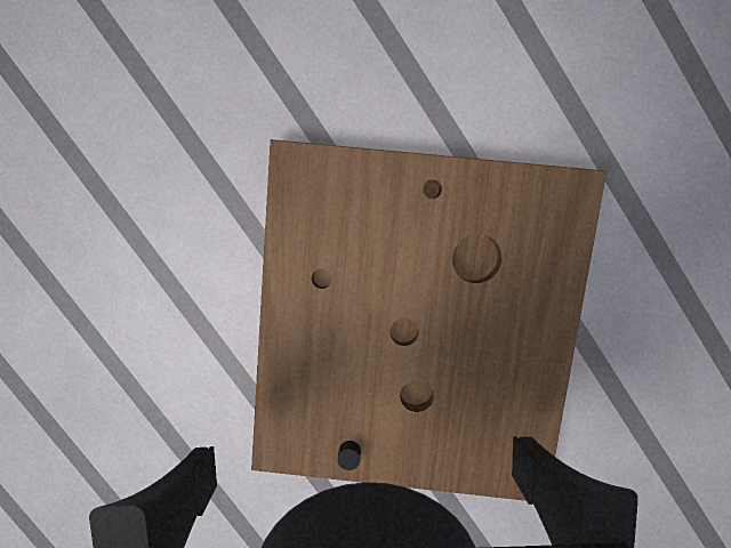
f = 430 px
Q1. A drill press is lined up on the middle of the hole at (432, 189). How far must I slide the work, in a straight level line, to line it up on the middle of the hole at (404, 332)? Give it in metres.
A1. 0.060

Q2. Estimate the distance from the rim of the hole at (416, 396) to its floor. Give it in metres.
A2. 0.007

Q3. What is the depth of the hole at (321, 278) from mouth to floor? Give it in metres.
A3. 0.005

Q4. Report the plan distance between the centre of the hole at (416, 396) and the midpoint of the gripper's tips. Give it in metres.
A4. 0.024

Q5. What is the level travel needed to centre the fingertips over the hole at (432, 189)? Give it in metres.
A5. 0.102

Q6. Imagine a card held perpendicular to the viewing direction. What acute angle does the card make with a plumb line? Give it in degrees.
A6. 81

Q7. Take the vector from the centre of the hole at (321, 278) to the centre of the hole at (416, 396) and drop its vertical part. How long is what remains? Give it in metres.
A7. 0.065

